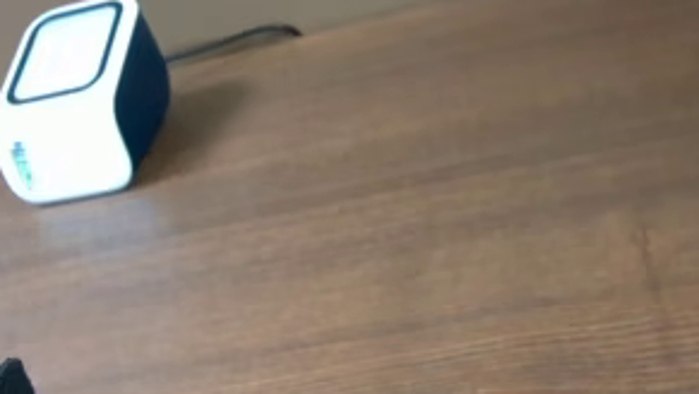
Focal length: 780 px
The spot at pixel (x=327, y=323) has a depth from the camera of three hundred fifty-three millimetres.
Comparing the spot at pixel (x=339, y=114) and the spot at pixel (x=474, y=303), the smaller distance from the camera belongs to the spot at pixel (x=474, y=303).
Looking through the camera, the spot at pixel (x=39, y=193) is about five hundred fourteen millimetres away.
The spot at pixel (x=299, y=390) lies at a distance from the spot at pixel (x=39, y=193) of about two hundred sixty-nine millimetres.
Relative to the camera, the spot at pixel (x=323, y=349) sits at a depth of three hundred forty-one millimetres.
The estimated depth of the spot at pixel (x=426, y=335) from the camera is three hundred twenty-eight millimetres.
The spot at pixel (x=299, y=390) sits three hundred twenty-seven millimetres from the camera.
